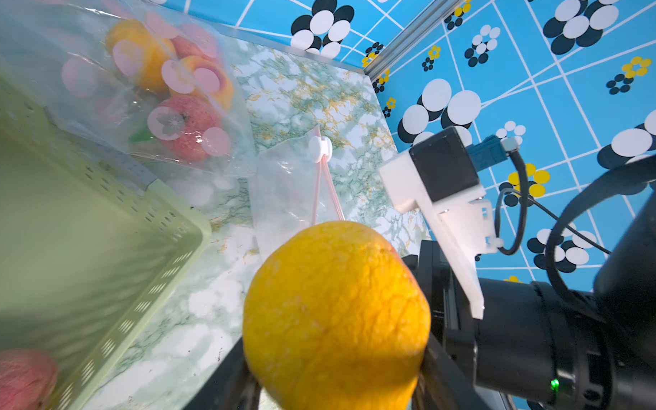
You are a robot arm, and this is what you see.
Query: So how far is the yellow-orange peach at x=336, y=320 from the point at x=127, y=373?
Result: 27.0 cm
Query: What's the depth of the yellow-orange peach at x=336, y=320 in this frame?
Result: 6.9 cm
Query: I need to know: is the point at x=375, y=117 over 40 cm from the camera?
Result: yes
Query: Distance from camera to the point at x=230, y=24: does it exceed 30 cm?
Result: yes
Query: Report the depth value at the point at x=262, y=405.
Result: 29.2 cm
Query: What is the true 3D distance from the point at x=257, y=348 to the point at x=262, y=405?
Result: 29.1 cm
